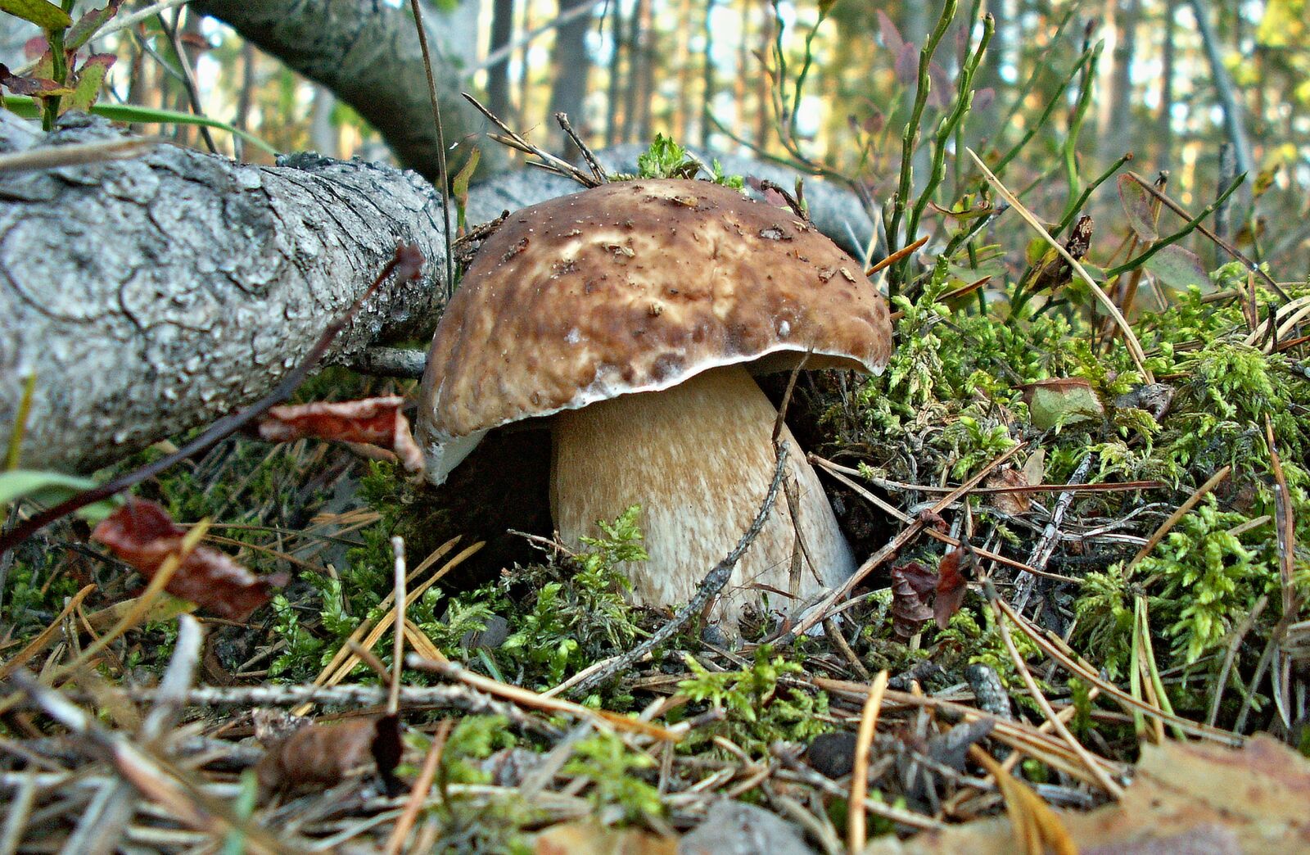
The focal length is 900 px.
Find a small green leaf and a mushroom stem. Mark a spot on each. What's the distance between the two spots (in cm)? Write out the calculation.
Small green leaf: at (464, 185), depth: about 24.3 cm
Mushroom stem: at (697, 492), depth: about 22.9 cm
Offset in the image plane: about 10.3 cm
Depth offset = 24.3 - 22.9 = 1.4 cm
Total distance = sqrt(offset in the image plane^2 + depth offset^2) = sqrt(10.3^2 + 1.4^2) = 10.4 cm
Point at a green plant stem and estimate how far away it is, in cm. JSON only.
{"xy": [946, 135], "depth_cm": 24.6}
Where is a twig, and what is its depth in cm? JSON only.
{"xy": [543, 700], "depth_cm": 17.3}
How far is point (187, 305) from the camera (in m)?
0.17
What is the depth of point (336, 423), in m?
0.17
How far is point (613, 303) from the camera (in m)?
0.19
